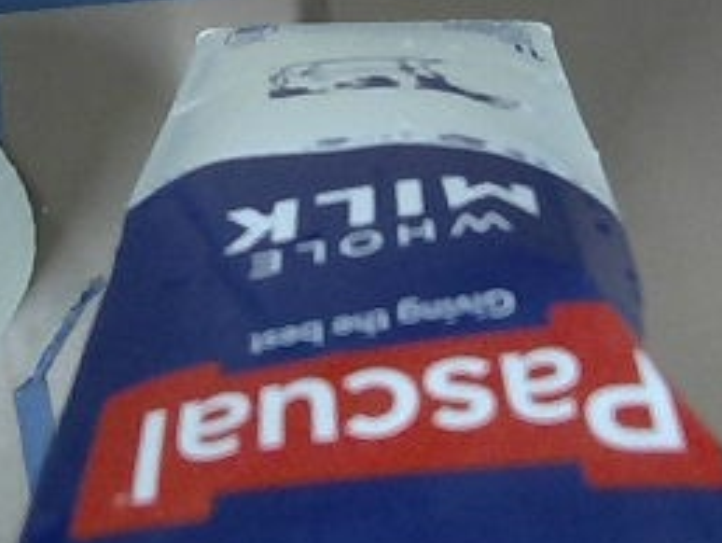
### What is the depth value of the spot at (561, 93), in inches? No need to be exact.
Around 8in.

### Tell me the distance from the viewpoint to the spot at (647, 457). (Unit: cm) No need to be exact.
Around 11cm.

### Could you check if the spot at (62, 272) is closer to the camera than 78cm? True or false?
True.

